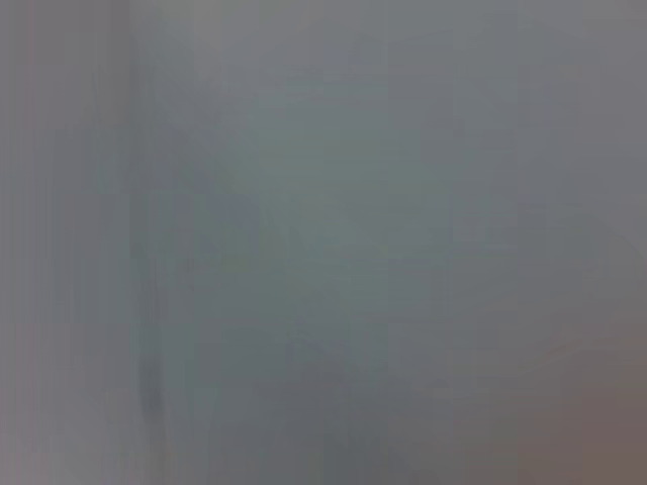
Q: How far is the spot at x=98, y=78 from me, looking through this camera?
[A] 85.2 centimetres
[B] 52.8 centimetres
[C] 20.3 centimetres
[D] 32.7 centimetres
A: B
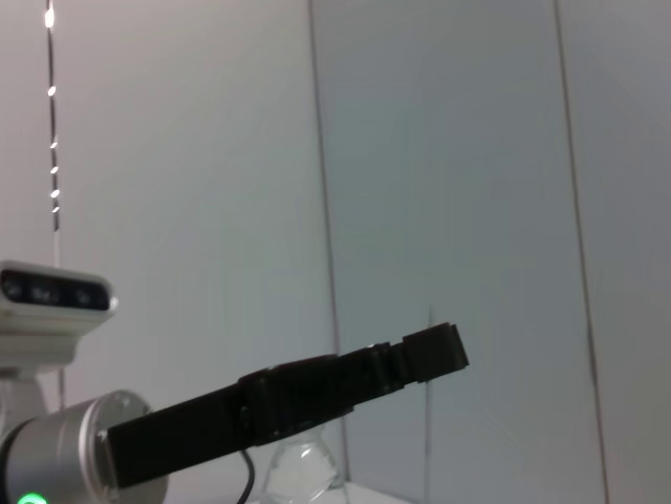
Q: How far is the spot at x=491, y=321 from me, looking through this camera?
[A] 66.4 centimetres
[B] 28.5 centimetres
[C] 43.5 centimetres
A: A
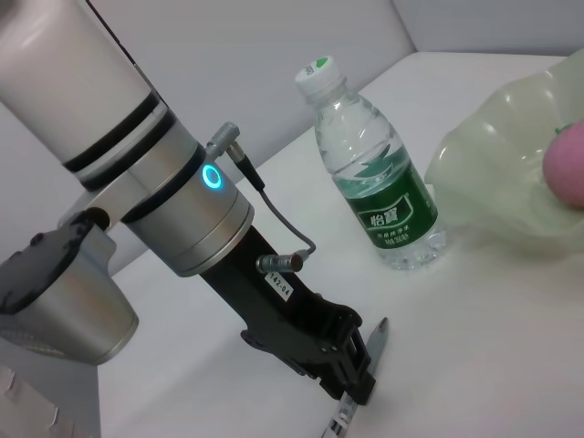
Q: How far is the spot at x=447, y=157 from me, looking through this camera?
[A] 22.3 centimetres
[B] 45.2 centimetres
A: B
